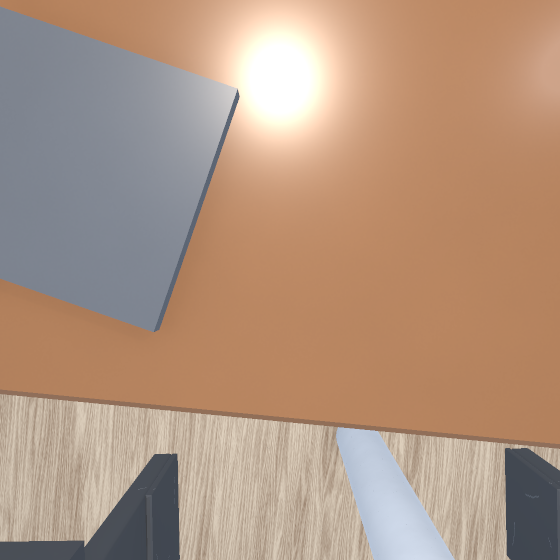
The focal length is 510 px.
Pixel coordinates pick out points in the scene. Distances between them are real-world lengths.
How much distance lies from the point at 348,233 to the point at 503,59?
7.0cm

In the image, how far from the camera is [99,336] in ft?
0.505

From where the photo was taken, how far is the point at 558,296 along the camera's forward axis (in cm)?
15.2

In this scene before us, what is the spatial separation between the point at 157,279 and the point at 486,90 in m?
0.113

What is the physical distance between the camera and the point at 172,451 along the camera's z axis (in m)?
1.105

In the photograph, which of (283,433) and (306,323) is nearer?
(306,323)

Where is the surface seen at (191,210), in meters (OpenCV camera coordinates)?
(-0.026, -0.020, 0.147)

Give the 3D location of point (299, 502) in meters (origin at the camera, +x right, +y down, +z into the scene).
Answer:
(0.043, 0.486, 1.104)

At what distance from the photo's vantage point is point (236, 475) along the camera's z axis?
1105 millimetres

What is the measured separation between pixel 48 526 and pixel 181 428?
36.4 centimetres

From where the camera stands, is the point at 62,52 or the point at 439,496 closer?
the point at 62,52

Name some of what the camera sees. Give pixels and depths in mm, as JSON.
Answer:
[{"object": "tile", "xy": [101, 168], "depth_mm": 147}]

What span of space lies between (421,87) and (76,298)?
120mm

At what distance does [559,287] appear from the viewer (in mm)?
152

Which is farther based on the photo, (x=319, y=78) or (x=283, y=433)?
(x=283, y=433)

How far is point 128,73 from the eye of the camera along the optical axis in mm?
146

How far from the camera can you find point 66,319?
0.154 metres

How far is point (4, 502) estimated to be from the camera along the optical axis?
111.0 centimetres
